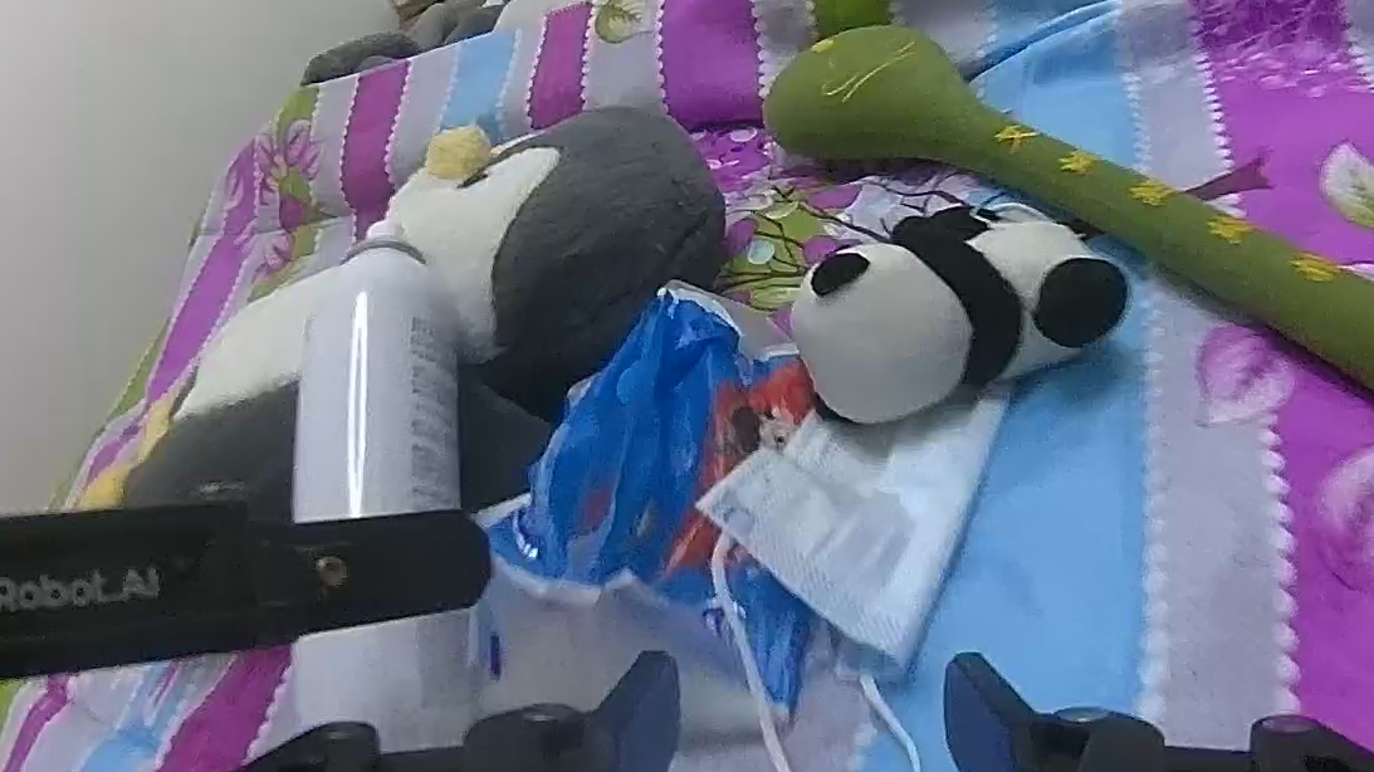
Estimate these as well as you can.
<question>If I'm facing the camera, should I look to my right or left of the long green plush at pixel x=1207, y=239 to find the face mask?</question>
<answer>right</answer>
<question>Which edge should a side-to-side scan start from, left or right, if the small panda plush at pixel x=954, y=308 is meant to come after the long green plush at pixel x=1207, y=239?</question>
<answer>right</answer>
